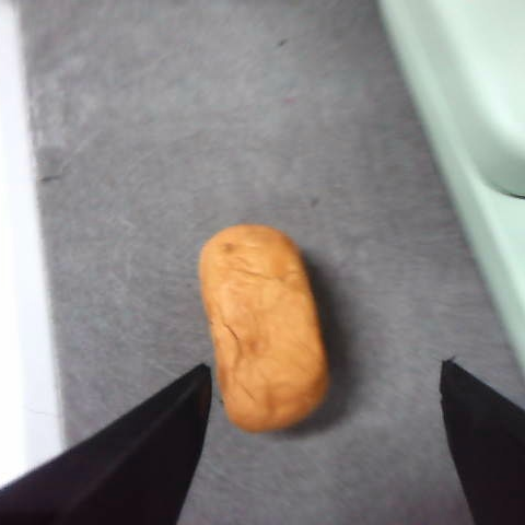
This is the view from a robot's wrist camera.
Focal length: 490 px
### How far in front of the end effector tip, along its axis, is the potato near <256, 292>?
About 3.3 in

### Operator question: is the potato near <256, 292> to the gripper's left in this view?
Yep

